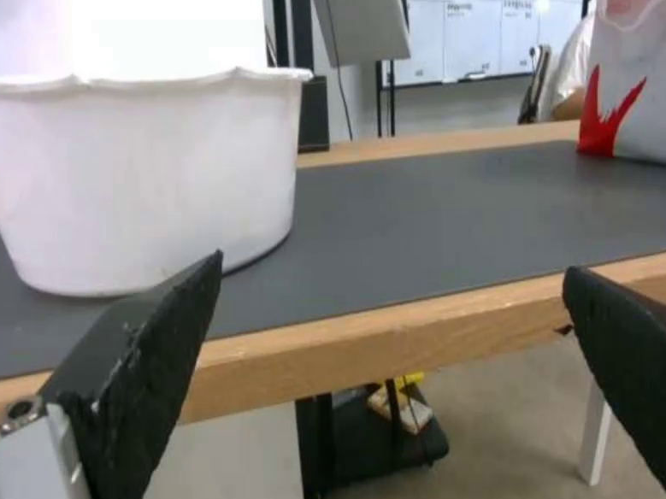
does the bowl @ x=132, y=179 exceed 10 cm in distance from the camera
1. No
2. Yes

2

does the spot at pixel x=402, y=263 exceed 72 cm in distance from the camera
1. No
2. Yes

1

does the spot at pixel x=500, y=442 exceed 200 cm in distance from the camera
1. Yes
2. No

2

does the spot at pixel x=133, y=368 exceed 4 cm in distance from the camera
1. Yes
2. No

1

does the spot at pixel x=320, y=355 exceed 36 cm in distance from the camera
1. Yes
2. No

2

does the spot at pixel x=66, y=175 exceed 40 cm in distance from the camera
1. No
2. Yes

1

